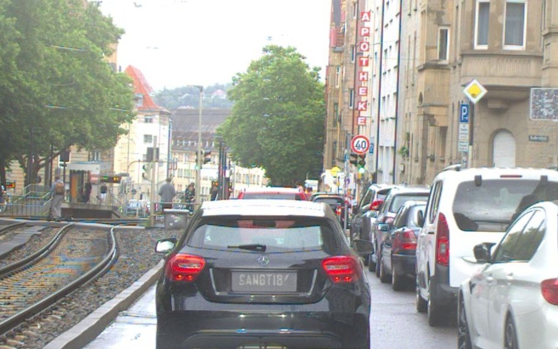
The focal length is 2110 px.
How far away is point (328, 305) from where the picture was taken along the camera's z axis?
16499 mm

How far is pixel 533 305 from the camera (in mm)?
13994

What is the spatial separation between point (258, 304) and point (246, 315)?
154 millimetres

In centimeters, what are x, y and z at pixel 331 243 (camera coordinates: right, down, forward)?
(41, 54, 1647)

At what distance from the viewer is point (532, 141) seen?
211 feet

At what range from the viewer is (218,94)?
76738 mm

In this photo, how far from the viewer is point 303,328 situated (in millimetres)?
16446

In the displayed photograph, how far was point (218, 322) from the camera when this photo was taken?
16.4m

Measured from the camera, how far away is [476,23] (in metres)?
74.4

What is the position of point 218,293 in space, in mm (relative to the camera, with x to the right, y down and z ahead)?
(-477, 925, 16526)

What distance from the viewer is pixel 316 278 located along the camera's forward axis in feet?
53.4

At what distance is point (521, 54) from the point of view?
63.1m

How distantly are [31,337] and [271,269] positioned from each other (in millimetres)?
4425

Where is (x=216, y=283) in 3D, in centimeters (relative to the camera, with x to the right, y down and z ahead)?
(-49, 85, 1656)
